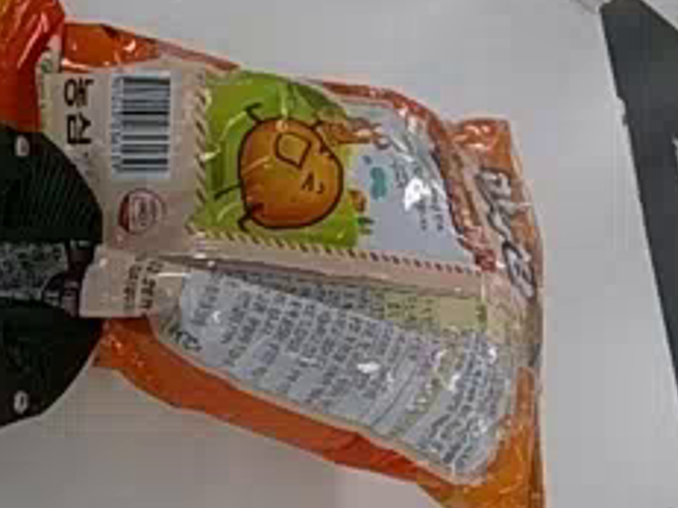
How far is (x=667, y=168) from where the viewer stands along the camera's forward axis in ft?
8.208

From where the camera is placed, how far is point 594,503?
339 millimetres

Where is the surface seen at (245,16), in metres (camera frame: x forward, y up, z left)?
(0.320, 0.119, 0.048)

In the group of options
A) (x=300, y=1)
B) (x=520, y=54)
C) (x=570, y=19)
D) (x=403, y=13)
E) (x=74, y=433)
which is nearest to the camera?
(x=74, y=433)

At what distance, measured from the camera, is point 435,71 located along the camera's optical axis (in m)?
0.407

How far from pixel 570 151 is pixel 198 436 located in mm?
355

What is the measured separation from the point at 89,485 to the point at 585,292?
32.1 cm

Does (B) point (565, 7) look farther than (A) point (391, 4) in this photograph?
Yes

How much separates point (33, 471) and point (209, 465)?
0.060m

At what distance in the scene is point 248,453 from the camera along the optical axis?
0.234 metres

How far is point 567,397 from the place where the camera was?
1.180ft

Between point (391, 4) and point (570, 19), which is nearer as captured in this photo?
point (391, 4)

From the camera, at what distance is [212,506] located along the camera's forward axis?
0.219m

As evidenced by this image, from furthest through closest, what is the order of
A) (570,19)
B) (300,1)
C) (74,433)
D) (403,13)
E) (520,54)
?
(570,19)
(520,54)
(403,13)
(300,1)
(74,433)

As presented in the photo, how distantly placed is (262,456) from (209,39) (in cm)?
19.3

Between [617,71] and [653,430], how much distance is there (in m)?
2.502

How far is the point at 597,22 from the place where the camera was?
0.598 metres

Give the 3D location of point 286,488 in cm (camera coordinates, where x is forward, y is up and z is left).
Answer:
(23.8, -8.9, 2.0)

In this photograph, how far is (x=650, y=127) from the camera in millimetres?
2550

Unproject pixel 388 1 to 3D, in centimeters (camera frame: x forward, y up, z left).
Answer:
(40.7, 15.9, -3.1)

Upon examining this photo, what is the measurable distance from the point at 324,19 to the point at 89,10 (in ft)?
0.447

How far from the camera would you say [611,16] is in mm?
2772
